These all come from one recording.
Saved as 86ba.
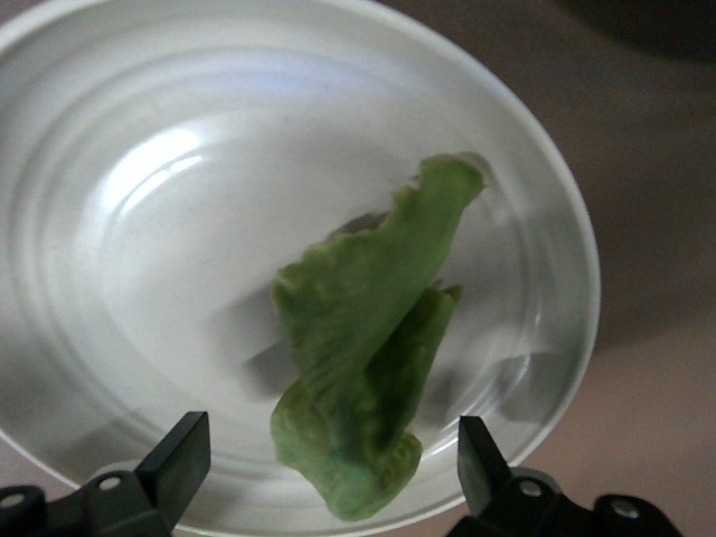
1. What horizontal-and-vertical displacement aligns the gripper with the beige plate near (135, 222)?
2.3 in to the left, 3.2 in up
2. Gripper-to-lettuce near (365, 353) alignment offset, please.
0.4 in to the right, 1.8 in up
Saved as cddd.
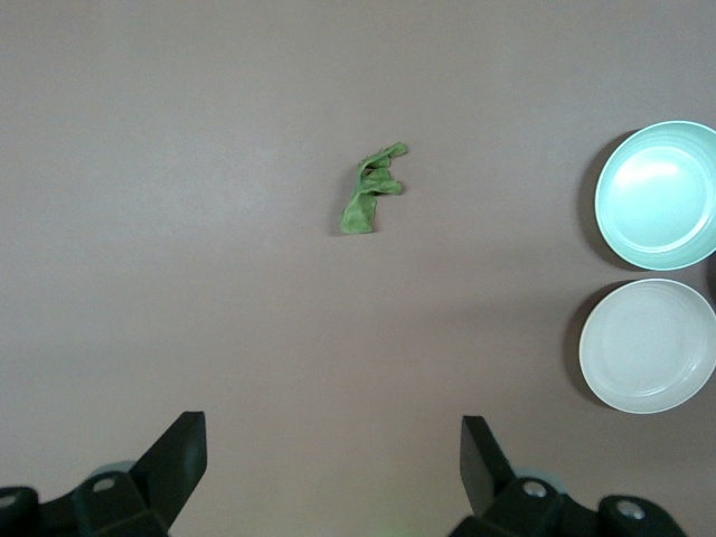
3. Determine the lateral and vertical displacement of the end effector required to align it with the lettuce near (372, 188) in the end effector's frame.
0.9 in to the right, 5.4 in up
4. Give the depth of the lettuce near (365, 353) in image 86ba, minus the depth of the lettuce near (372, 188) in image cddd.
-18.0 in
